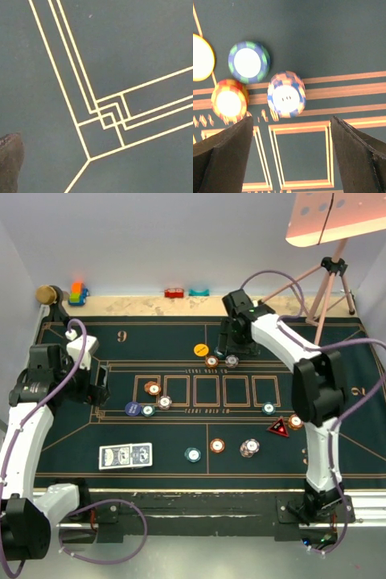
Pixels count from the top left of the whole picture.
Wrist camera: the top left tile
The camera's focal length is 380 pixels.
the spot at 18,125 depth estimate	12 in.
est. distance the spot at 37,60 to the spot at 80,6	2 in.
depth of the spot at 147,28	11 in.
the spot at 34,36 camera depth	11 in.
viewer distance to the spot at 116,149	11 in.
camera range to the spot at 37,60	11 in.
the spot at 97,138 distance from viewpoint	11 in.
depth at the spot at 80,6	11 in.
